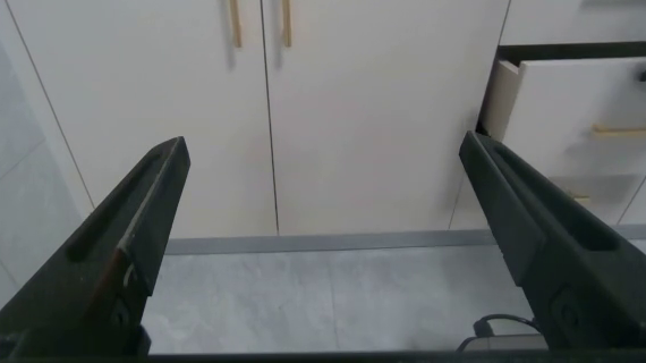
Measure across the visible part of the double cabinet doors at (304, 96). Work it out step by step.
Real size ≈ 76.4 cm
Opposite edges: (48, 96), (483, 96)
Apparent size = 483 - 48 = 435 px
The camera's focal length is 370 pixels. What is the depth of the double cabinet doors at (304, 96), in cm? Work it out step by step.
Distance = focal length × real size / apparent size = 370 × 76.4 / 435 = 65.0 cm
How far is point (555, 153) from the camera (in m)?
0.746
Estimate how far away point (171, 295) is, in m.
0.871
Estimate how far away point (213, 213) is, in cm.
80.9
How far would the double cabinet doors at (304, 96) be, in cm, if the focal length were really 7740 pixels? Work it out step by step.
Distance = focal length × real size / apparent size = 7740 × 76.4 / 435 = 1359.4 cm
